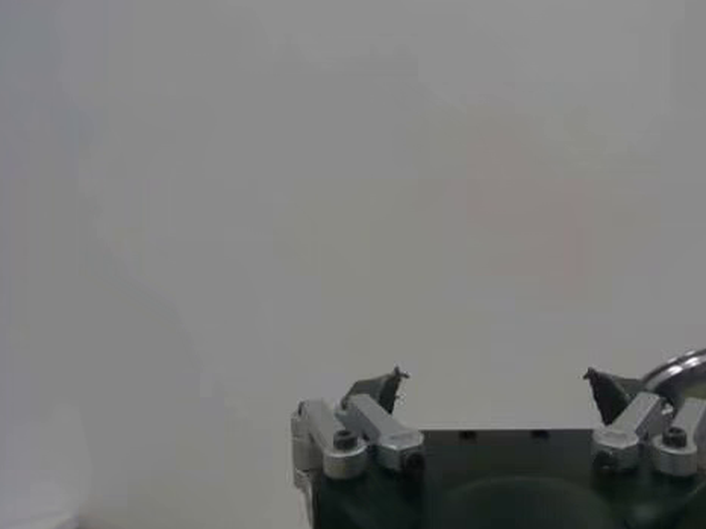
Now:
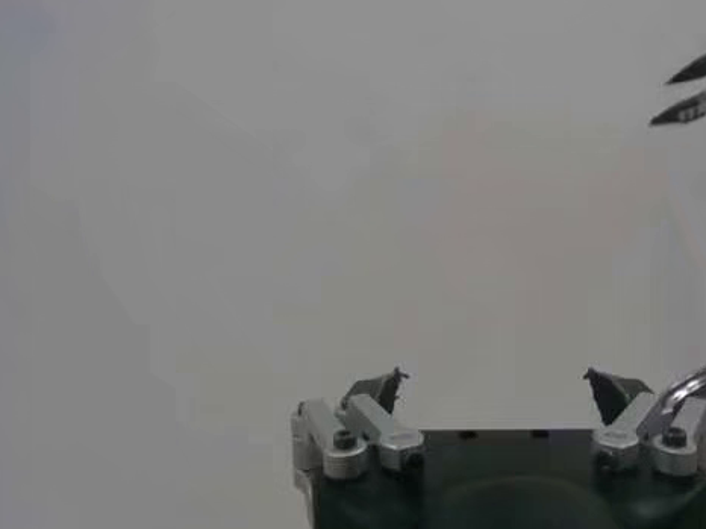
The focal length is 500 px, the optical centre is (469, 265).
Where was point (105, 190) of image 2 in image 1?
[138, 106]
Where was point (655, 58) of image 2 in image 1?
[696, 42]
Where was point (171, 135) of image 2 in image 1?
[208, 60]
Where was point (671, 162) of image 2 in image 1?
[697, 150]
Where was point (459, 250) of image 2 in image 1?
[477, 210]
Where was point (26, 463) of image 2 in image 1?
[44, 359]
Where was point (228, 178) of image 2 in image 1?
[259, 109]
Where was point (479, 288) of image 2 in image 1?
[491, 249]
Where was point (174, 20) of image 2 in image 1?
out of view
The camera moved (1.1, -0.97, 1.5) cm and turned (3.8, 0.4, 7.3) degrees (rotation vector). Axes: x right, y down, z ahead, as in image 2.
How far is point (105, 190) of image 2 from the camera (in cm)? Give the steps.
In image 1: (138, 106)
Lens distortion: small
Corrected for the turn = (138, 106) rotated by (-3.8, -0.4, -7.3) degrees = (123, 184)
Disparity in x = 123 - 105 = 18 px
Pixels from centre = 123 - 469 = -346 px
Depth = (focal length · move right - pixels from centre · move ahead) / disparity = (500 · 1.1 - (-346) · 1.5) / 18 = (550 - (-519)) / 18 = 1069 / 18 = 59.4 cm
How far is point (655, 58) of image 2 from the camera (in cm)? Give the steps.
In image 1: (696, 42)
Lens distortion: small
Corrected for the turn = (696, 42) rotated by (-3.8, -0.4, -7.3) degrees = (658, 56)
Disparity in x = 658 - 655 = 3 px, too small to triangulate
Depth by eye ≈ 66.6 cm
